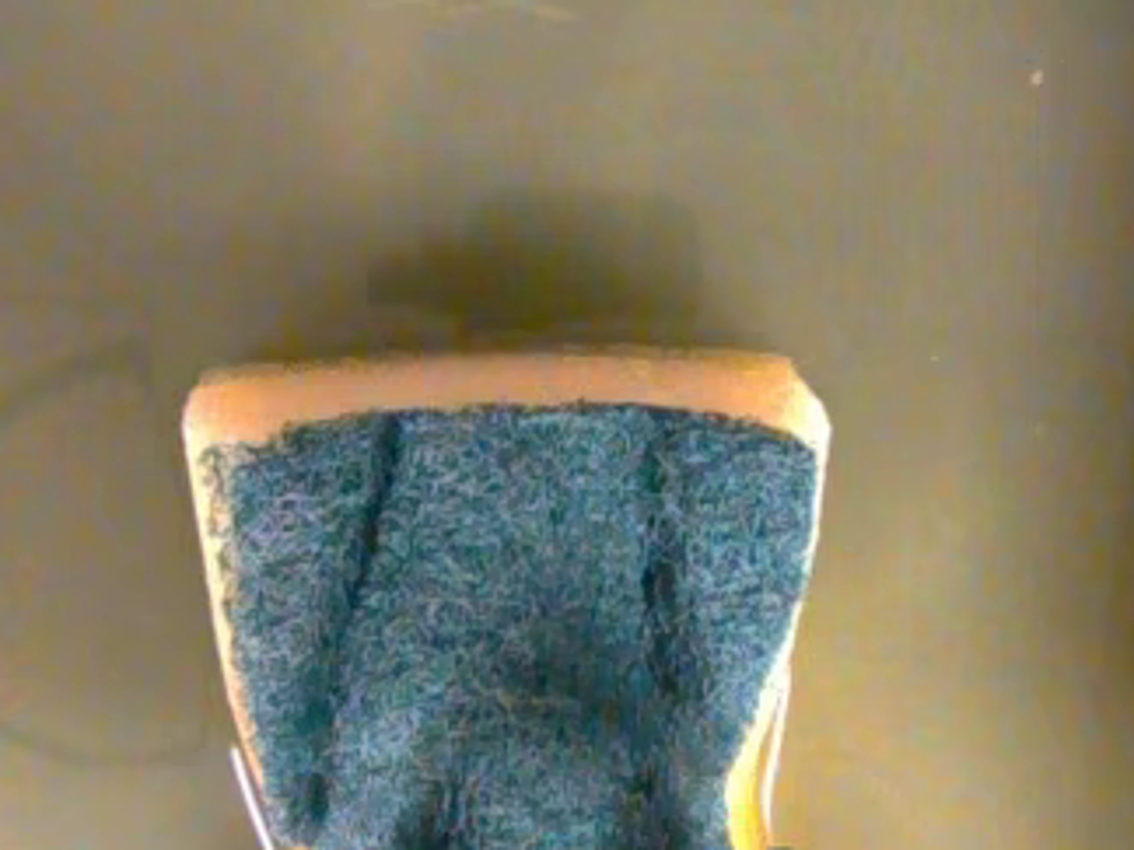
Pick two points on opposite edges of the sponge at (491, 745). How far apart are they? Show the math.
Real size ≈ 4.3 cm
Opposite edges: (246, 745), (768, 745)
Size in the image = 768 - 246 = 522 px
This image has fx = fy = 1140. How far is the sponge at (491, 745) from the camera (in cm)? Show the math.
Distance = focal length × real size / size in the image = 1140 × 4.3 / 522 = 9.4 cm
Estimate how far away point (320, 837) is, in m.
0.10
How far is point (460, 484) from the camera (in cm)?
8.9
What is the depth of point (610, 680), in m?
0.09
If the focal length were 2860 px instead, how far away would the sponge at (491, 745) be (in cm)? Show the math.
Distance = focal length × real size / size in the image = 2860 × 4.3 / 522 = 23.6 cm
